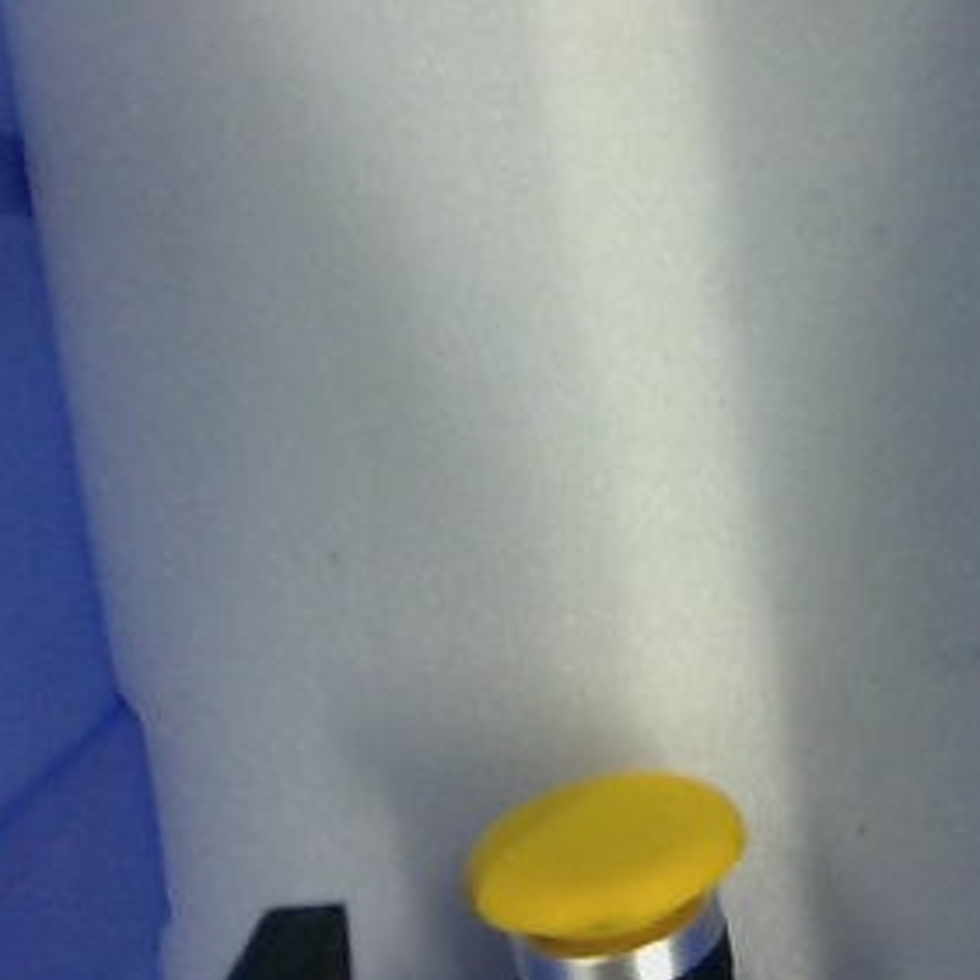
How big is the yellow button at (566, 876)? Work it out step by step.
Physical size: about 3.7 cm
Edge pixels: (470, 900), (746, 834)
Size in pixels = sqrt((746 - 470)^2 + (900 - 834)^2) = 284 px
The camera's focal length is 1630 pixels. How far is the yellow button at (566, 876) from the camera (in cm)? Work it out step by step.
Distance from the camera = focal length * physical size / size in pixels = 1630 * 3.7 / 284 = 21.2 cm
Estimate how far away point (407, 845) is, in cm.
23.8
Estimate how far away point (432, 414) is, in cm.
23.3
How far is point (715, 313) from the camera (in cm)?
23.4
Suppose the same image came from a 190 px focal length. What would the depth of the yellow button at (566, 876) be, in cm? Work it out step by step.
Distance from the camera = focal length * physical size / size in pixels = 190 * 3.7 / 284 = 2.5 cm
